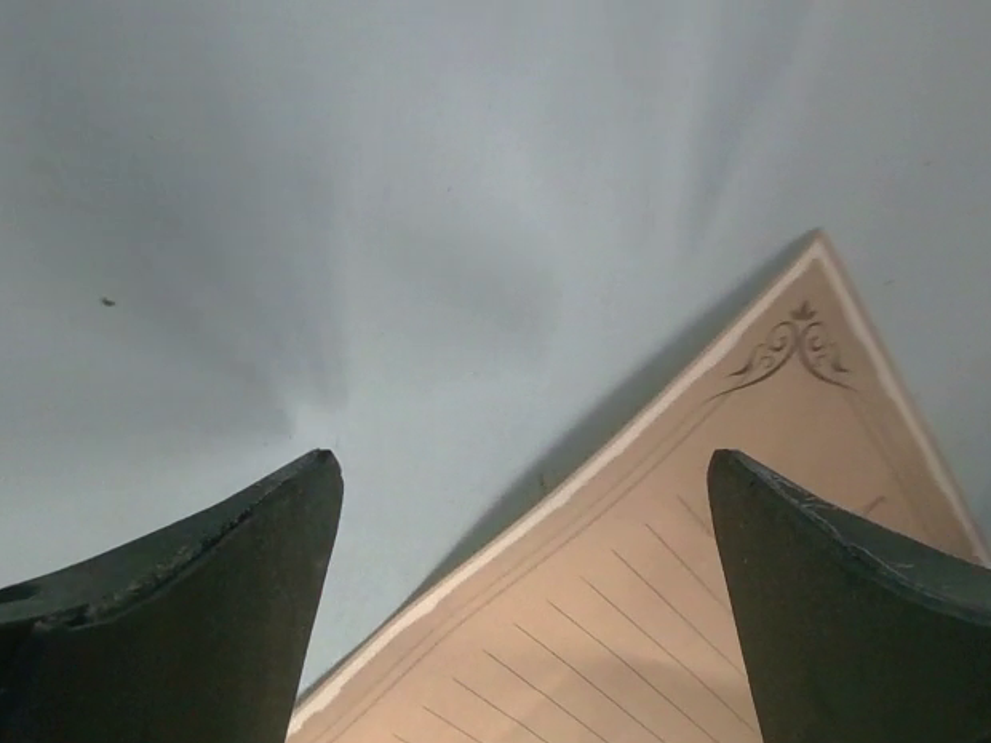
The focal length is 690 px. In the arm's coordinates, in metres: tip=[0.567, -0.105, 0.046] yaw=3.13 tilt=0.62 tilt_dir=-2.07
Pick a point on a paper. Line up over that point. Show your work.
Paper: at (560, 662)
Where the gripper would land: (485, 422)
Gap right in the image ≈ 0.023 m
Gap up in the image ≈ -0.086 m
Image right, in the arm's axes = (cos(yaw), sin(yaw)) = (cos(3.13), sin(3.13)) = (-1.000, 0.012)
Image up, in the arm's axes = (-sin(yaw), cos(yaw)) = (-0.012, -1.000)
Move = gap right * image right + gap up * image up = 0.023 * (-1.000, 0.012) + (-0.086) * (-0.012, -1.000) = (-0.022, 0.086) m
New position = tip + move = (0.567, -0.105) + (-0.022, 0.086) = (0.545, -0.019) m
Distance to move = sqrt((-0.022)^2 + 0.086^2) = 0.089 m
Lined up to begin with (within 0.02 m)? 0.089 >= 0.02, so no
